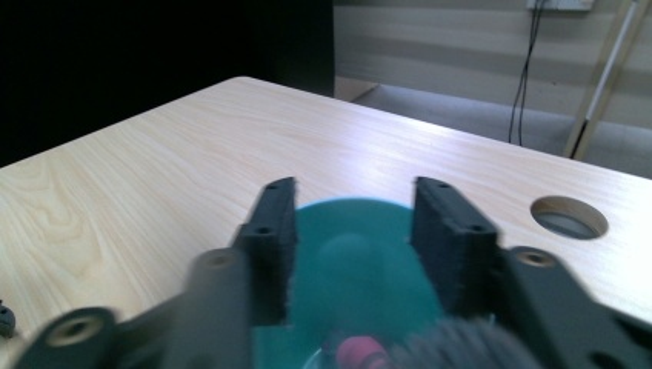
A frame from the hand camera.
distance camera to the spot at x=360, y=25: 1.655m.
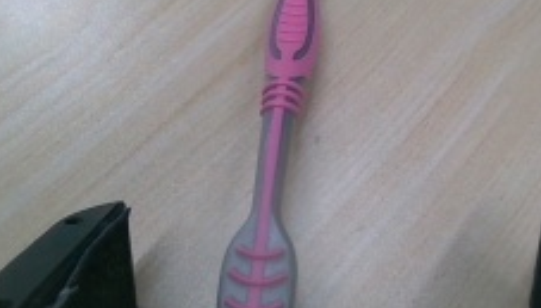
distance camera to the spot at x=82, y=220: 0.082m.
